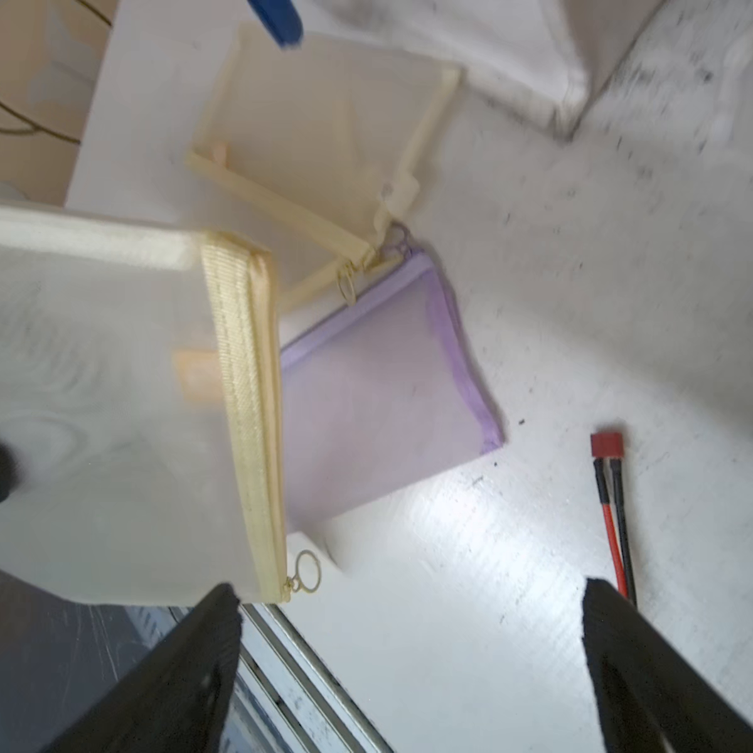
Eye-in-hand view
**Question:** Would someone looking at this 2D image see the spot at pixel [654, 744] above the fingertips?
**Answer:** no

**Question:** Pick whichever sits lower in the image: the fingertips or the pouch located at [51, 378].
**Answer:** the fingertips

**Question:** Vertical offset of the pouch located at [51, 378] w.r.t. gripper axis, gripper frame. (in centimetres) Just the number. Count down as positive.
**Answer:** -2.7

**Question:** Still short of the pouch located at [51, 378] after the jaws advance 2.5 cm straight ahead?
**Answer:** yes

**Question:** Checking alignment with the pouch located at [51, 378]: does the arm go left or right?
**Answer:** left

